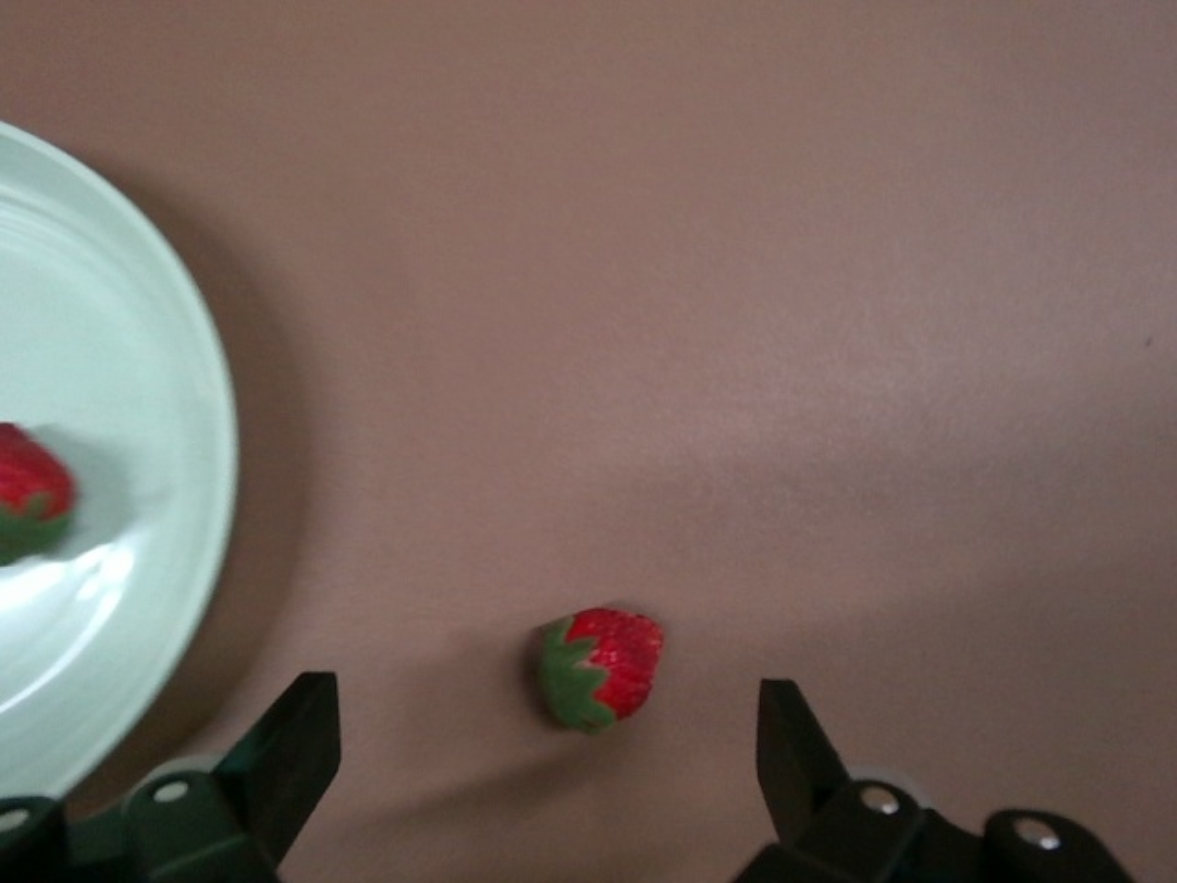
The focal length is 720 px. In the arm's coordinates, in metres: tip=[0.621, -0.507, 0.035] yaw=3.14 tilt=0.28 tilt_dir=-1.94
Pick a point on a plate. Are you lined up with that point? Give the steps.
Plate: pixel (175, 462)
Spot straight below the gripper: (546, 703)
Gap right in the image ≈ -0.099 m
Gap up in the image ≈ 0.065 m
Image right, in the arm's axes = (cos(yaw), sin(yaw)) = (cos(3.14), sin(3.14)) = (-1.000, 0.002)
Image up, in the arm's axes = (-sin(yaw), cos(yaw)) = (-0.002, -1.000)
Move = gap right · image right + gap up · image up = -0.099 · (-1.000, 0.002) + 0.065 · (-0.002, -1.000) = (0.099, -0.065) m
Goal = tip + move = (0.621, -0.507) + (0.099, -0.065) = (0.720, -0.572) m
Distance to move = √(0.099² + (-0.065)²) = 0.118 m
Lined up (within 0.02 m)? 0.118 ≥ 0.02, so no
